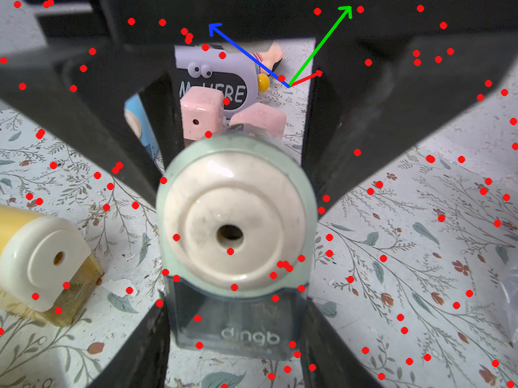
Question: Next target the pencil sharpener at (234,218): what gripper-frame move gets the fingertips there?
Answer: Approximately 0.1 centimetres left, 5.3 centimetres up and 0.9 centimetres back.

